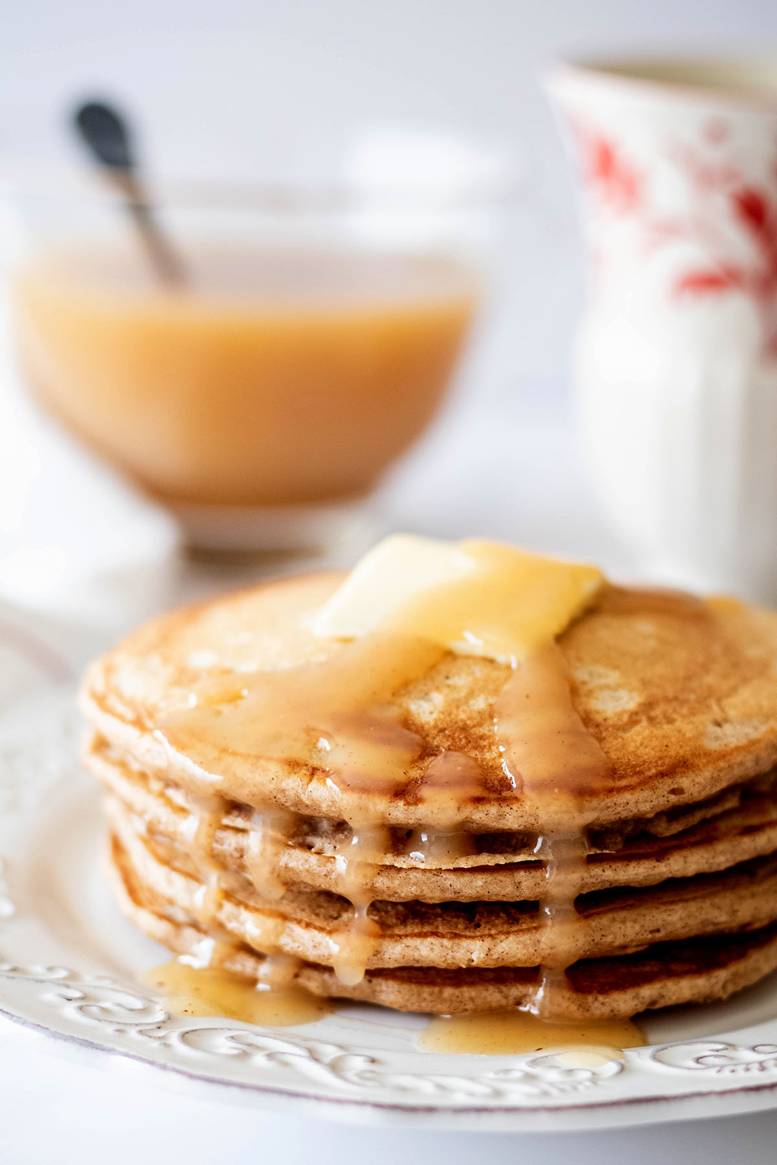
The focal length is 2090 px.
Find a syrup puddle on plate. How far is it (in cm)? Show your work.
Position in the image: (530, 1036)
Edge pixels: (421, 1033), (644, 1041)
Apparent span = √((644 - 421)² + (1041 - 1033)²) = 223 px
Physical span ≈ 3.2 cm
Distance from the camera = focal length × physical span / apparent span = 2090 × 3.2 / 223 = 30.0 cm
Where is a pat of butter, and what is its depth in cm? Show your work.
Position in the image: (460, 595)
Edge pixels: (332, 595), (593, 595)
Apparent span = 593 - 332 = 261 px
Physical span ≈ 4.2 cm
Distance from the camera = focal length × physical span / apparent span = 2090 × 4.2 / 261 = 33.6 cm
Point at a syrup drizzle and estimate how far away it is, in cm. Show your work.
Position in the image: (555, 797)
Edge pixels: (544, 646), (562, 1013)
Apparent span = √((562 - 544)² + (1013 - 646)²) = 367 px
Physical span ≈ 5.3 cm
Distance from the camera = focal length × physical span / apparent span = 2090 × 5.3 / 367 = 30.2 cm
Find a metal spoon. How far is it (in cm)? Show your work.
Position in the image: (129, 183)
Edge pixels: (87, 101), (179, 285)
Apparent span = √((179 - 87)² + (285 - 101)²) = 206 px
Physical span ≈ 4.7 cm
Distance from the camera = focal length × physical span / apparent span = 2090 × 4.7 / 206 = 47.7 cm
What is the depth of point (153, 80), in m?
0.66
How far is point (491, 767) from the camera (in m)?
0.30
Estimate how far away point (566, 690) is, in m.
0.31
